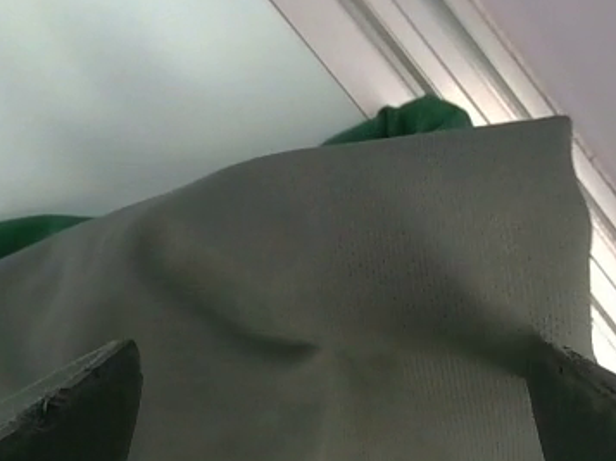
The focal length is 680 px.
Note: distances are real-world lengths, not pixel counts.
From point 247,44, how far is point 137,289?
0.121 meters

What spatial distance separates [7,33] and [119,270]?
0.399ft

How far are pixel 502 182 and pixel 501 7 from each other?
191 mm

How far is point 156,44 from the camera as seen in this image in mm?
247

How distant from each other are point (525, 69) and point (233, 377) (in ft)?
0.731

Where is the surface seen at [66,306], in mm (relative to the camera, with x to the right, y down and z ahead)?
(-64, 20, 181)

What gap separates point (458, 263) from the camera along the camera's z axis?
0.457 ft

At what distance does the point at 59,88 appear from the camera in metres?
0.243

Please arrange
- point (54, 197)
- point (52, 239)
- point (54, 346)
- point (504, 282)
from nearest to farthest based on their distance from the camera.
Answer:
point (504, 282), point (54, 346), point (52, 239), point (54, 197)

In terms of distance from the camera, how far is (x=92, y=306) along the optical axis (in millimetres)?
171

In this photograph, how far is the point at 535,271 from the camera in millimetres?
140

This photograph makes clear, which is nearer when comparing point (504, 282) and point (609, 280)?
point (504, 282)

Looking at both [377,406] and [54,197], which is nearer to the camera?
[377,406]

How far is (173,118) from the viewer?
24.8cm

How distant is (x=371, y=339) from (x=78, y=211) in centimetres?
13.8

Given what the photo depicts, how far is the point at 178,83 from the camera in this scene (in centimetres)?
24.8

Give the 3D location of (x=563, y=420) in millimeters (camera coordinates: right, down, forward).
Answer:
(50, 37, 127)

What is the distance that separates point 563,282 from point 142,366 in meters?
0.101

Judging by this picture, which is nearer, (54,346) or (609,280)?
(54,346)

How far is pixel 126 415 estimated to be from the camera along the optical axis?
141mm

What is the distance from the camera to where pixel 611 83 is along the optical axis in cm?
28.6

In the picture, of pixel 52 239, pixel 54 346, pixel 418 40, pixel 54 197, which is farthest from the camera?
pixel 418 40

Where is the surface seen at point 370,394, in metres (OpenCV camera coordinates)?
(0.015, 0.038, 0.156)
